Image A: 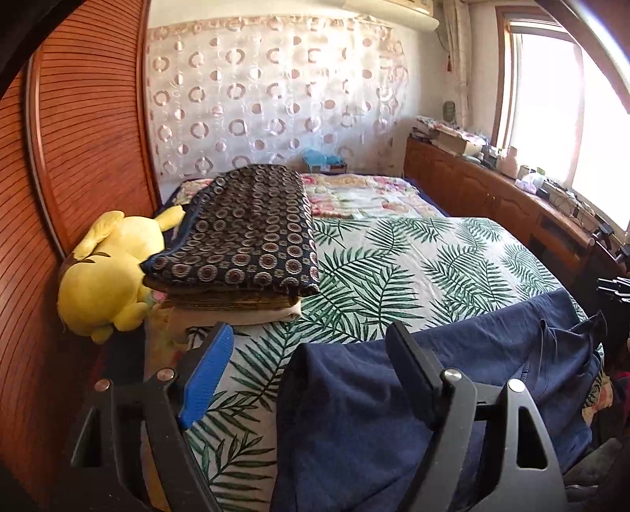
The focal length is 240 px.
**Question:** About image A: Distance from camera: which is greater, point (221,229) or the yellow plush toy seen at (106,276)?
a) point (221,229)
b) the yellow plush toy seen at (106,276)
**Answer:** b

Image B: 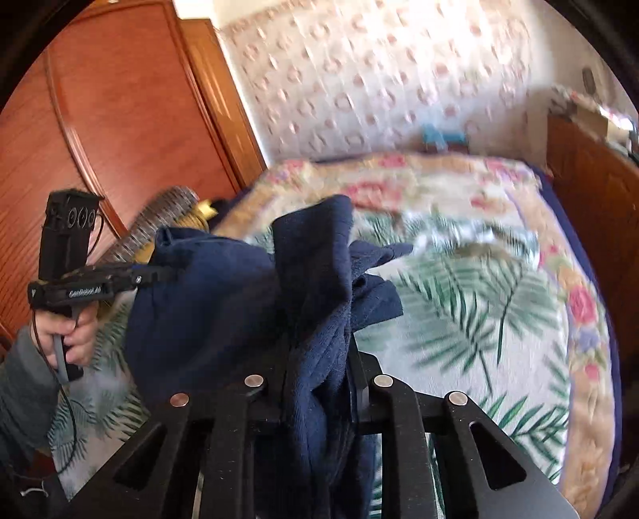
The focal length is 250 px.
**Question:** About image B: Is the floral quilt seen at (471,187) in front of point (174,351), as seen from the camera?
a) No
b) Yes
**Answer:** a

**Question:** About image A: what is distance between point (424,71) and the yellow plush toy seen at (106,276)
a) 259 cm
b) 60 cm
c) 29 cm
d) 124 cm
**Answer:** a

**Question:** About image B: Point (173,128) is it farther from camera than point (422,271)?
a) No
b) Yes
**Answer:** b

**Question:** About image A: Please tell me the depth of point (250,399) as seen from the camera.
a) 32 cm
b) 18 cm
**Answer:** b

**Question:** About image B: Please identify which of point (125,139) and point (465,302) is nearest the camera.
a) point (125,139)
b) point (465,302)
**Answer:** b

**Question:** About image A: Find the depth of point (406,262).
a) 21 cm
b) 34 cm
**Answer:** b

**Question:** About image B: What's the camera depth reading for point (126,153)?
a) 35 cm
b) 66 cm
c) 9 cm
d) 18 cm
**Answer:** b

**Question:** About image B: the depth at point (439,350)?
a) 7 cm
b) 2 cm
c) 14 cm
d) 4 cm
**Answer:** c

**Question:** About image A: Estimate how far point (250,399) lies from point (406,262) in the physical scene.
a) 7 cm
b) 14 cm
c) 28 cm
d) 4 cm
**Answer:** c

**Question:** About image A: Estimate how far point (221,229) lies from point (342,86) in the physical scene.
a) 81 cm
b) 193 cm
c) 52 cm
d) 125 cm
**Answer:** b

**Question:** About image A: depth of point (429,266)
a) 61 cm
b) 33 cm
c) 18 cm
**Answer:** b

